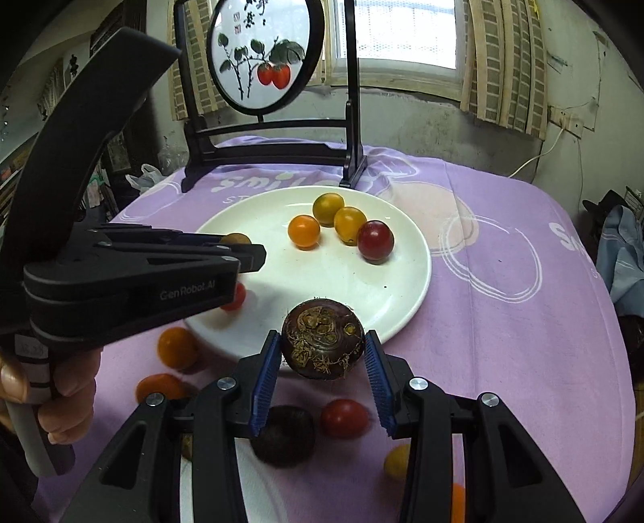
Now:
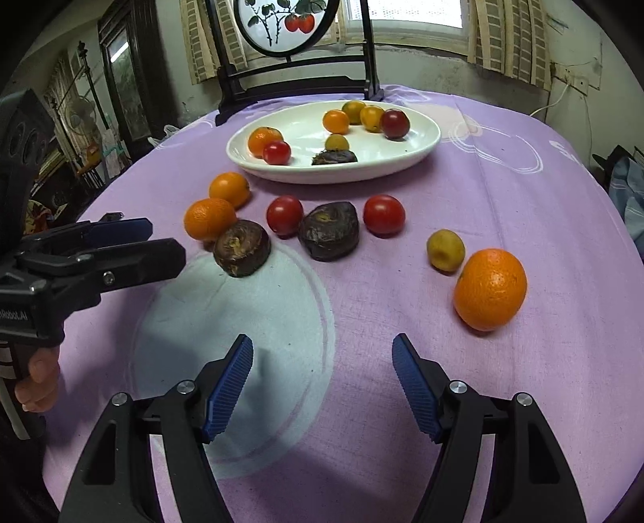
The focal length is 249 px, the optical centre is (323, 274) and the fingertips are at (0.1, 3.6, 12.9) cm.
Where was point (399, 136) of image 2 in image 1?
[379, 259]
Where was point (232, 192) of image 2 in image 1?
[180, 356]
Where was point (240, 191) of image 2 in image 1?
[189, 353]
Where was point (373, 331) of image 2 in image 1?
out of view
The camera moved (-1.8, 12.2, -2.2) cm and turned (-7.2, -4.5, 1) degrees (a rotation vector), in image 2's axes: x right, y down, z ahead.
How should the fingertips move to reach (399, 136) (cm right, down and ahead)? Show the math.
Match in image 1: (379, 259)
Lens distortion: too large to triangulate
Estimated depth ≈ 26.0 cm
Right of the camera ≈ 9.3 cm
Down from the camera ≈ -16.9 cm
Offset = (right, down, depth) − fingertips = (9.3, -16.9, 26.0) − (0.1, 3.6, 12.9) = (9.2, -20.5, 13.1) cm
Would closing now pinch that exact spot? no
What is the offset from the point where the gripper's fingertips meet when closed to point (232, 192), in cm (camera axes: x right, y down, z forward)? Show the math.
Match in image 1: (180, 356)
Lens distortion: too large to triangulate
Estimated depth ≈ 20.7 cm
Right of the camera ≈ -8.3 cm
Down from the camera ≈ -7.5 cm
Offset = (right, down, depth) − fingertips = (-8.3, -7.5, 20.7) − (0.1, 3.6, 12.9) = (-8.4, -11.1, 7.8) cm
Would closing now pinch that exact spot? no
